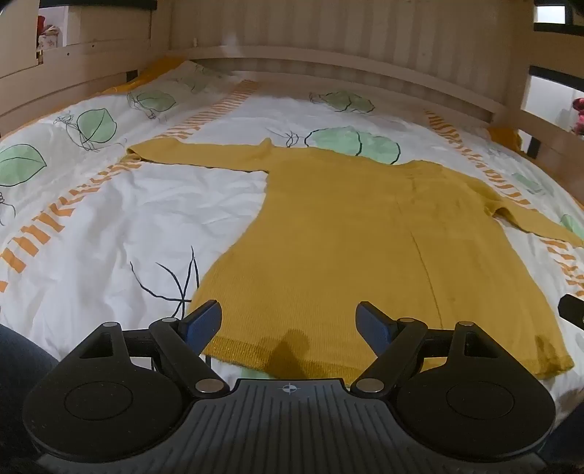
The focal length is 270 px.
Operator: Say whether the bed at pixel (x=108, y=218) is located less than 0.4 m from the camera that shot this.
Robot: Yep
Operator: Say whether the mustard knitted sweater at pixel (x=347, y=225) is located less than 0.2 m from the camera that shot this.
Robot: Nope
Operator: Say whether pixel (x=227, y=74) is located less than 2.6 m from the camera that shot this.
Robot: Yep
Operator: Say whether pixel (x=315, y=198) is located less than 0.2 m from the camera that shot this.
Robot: Nope
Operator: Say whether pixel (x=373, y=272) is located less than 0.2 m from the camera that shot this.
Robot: Nope
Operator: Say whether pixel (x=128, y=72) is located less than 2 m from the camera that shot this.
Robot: Yep
